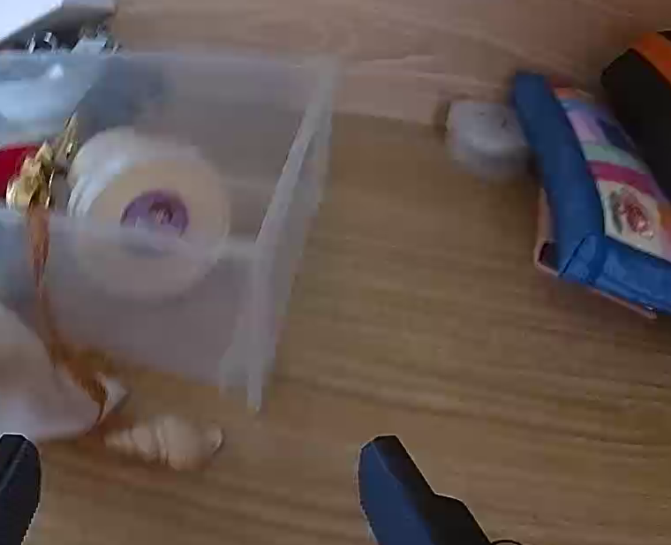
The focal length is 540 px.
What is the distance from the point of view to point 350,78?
1.280 ft

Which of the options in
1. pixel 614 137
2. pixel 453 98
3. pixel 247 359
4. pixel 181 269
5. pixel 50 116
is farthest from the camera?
pixel 453 98

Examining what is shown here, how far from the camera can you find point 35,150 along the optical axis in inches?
10.51

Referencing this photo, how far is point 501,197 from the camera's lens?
0.34 m

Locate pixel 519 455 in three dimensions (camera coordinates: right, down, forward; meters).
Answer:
(0.077, 0.070, 0.203)

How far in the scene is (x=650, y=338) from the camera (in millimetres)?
265

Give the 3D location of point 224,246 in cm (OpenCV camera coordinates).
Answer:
(-3.1, -0.8, 15.3)

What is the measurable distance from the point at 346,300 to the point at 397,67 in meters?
0.21

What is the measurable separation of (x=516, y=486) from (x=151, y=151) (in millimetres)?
195

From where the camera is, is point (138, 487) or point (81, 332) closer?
point (138, 487)

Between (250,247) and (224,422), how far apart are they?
78mm

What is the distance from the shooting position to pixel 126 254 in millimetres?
158

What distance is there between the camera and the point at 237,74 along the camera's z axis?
0.909 ft

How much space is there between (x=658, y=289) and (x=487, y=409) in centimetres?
10.4

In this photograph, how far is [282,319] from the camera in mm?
224

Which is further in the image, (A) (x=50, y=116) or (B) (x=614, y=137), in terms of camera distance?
(A) (x=50, y=116)

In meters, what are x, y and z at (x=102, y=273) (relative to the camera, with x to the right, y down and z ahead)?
(-0.076, 0.000, 0.167)

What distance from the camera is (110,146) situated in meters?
0.23

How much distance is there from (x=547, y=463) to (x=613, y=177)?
0.14 m

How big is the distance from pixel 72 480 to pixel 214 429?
0.06 meters

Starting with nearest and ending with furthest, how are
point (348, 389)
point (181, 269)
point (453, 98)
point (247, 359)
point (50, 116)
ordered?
point (181, 269), point (247, 359), point (348, 389), point (50, 116), point (453, 98)

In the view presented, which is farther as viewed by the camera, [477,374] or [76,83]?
[76,83]

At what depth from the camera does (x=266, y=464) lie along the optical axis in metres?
0.19
